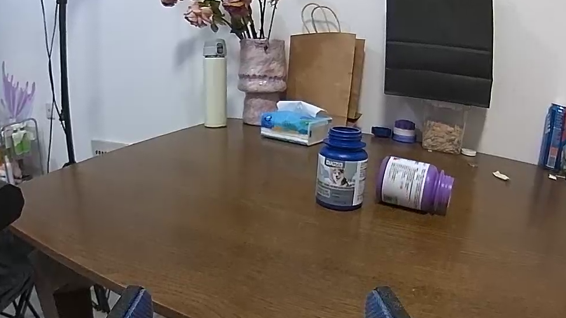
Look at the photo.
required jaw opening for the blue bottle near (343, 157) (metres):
0.062
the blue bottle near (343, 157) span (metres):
0.105
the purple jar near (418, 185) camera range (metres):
0.434
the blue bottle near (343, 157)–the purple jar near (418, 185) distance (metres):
0.109
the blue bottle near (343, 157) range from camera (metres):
0.429
